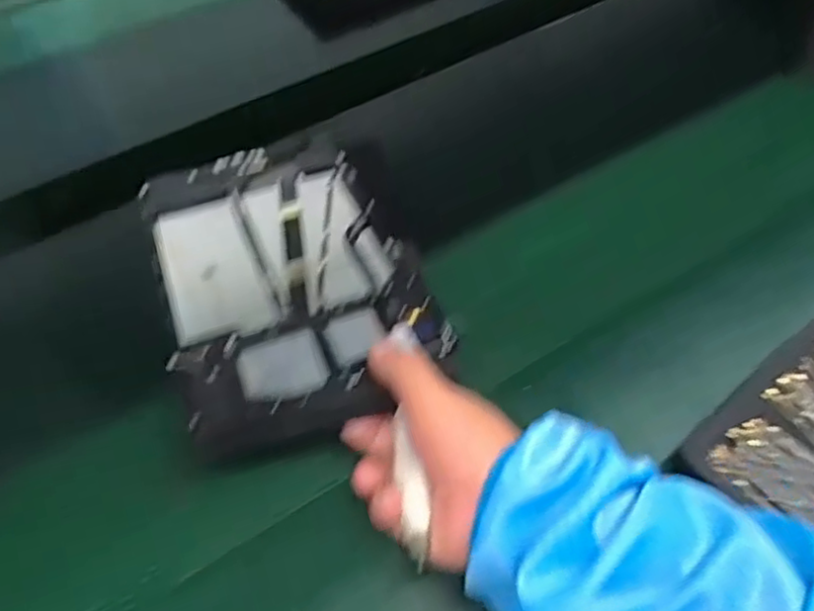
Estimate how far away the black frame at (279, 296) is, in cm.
43.3
